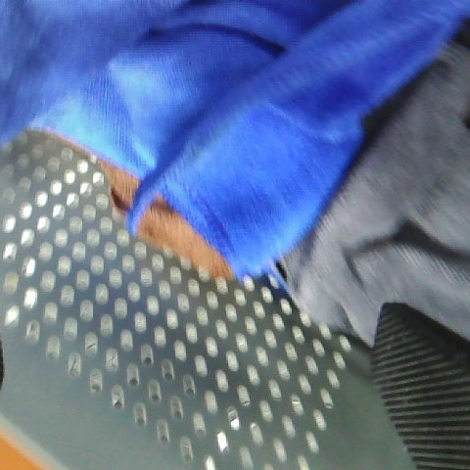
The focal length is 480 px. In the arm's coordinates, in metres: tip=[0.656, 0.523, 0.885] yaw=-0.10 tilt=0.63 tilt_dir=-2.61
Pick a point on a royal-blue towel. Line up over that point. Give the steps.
Royal-blue towel: pixel (199, 99)
Spot straight below the gripper: (283, 200)
Offset right in the picture ≈ -0.037 m
Offset up in the picture ≈ 0.024 m
Picture right, in the arm's axes = (cos(yaw), sin(yaw)) = (cos(-0.10), sin(-0.10)) = (0.995, -0.100)
Picture up, in the arm's axes = (-sin(yaw), cos(yaw)) = (0.100, 0.995)
Move = offset right × picture right + offset up × picture up = -0.037 × (0.995, -0.100) + 0.024 × (0.100, 0.995) = (-0.034, 0.028) m
Goal = tip + move = (0.656, 0.523) + (-0.034, 0.028) = (0.622, 0.551) m
Distance to move = √((-0.034)² + 0.028²) = 0.044 m
Already lined up (within 0.02 m)? 0.044 ≥ 0.02, so no
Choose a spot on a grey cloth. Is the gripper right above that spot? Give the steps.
Grey cloth: pixel (395, 235)
Spot straight below the gripper: (283, 200)
Offset right in the picture ≈ 0.036 m
Offset up in the picture ≈ -0.012 m
Picture right, in the arm's axes = (cos(yaw), sin(yaw)) = (cos(-0.10), sin(-0.10)) = (0.995, -0.100)
Picture up, in the arm's axes = (-sin(yaw), cos(yaw)) = (0.100, 0.995)
Move = offset right × picture right + offset up × picture up = 0.036 × (0.995, -0.100) + (-0.012) × (0.100, 0.995) = (0.035, -0.016) m
Goal = tip + move = (0.656, 0.523) + (0.035, -0.016) = (0.691, 0.507) m
Distance to move = √(0.035² + (-0.016)²) = 0.038 m
Lined up (within 0.02 m)? 0.038 ≥ 0.02, so no
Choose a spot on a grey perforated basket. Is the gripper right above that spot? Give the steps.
Grey perforated basket: pixel (72, 322)
Spot straight below the gripper: (283, 200)
Offset right in the picture ≈ -0.060 m
Offset up in the picture ≈ -0.055 m
Picture right, in the arm's axes = (cos(yaw), sin(yaw)) = (cos(-0.10), sin(-0.10)) = (0.995, -0.100)
Picture up, in the arm's axes = (-sin(yaw), cos(yaw)) = (0.100, 0.995)
Move = offset right × picture right + offset up × picture up = -0.060 × (0.995, -0.100) + (-0.055) × (0.100, 0.995) = (-0.065, -0.049) m
Goal = tip + move = (0.656, 0.523) + (-0.065, -0.049) = (0.591, 0.474) m
Distance to move = √((-0.065)² + (-0.049)²) = 0.081 m
Lined up (within 0.02 m)? 0.081 ≥ 0.02, so no
